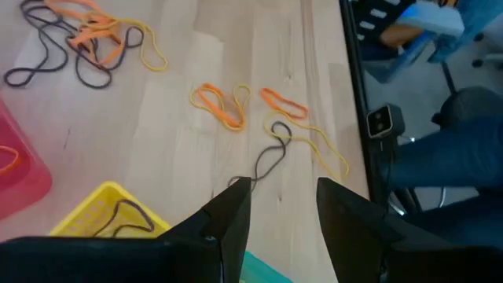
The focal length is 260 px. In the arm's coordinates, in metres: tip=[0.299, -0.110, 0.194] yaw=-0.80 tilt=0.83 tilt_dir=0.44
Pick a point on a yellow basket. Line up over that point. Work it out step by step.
Yellow basket: pixel (89, 216)
Where the gripper would land: (203, 232)
Error right in the image: about -0.108 m
Error up in the image: about 0.007 m
Image right, in the arm's axes = (cos(yaw), sin(yaw)) = (cos(-0.80), sin(-0.80)) = (0.697, -0.717)
Image up, in the arm's axes = (-sin(yaw), cos(yaw)) = (0.717, 0.697)
Move = error right * image right + error up * image up = -0.108 * (0.697, -0.717) + 0.007 * (0.717, 0.697) = (-0.070, 0.082) m
Target = tip + move = (0.299, -0.110) + (-0.070, 0.082) = (0.229, -0.028) m
Length of the move = sqrt((-0.070)^2 + 0.082^2) = 0.108 m
Lined up before the move (within 0.02 m)? 0.108 >= 0.02, so no
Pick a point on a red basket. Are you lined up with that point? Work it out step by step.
Red basket: pixel (25, 175)
Where the gripper would land: (203, 232)
Error right in the image: about -0.182 m
Error up in the image: about 0.048 m
Image right, in the arm's axes = (cos(yaw), sin(yaw)) = (cos(-0.80), sin(-0.80)) = (0.697, -0.717)
Image up, in the arm's axes = (-sin(yaw), cos(yaw)) = (0.717, 0.697)
Move = error right * image right + error up * image up = -0.182 * (0.697, -0.717) + 0.048 * (0.717, 0.697) = (-0.092, 0.164) m
Target = tip + move = (0.299, -0.110) + (-0.092, 0.164) = (0.207, 0.054) m
Length of the move = sqrt((-0.092)^2 + 0.164^2) = 0.188 m
Lined up (within 0.02 m)? 0.188 >= 0.02, so no
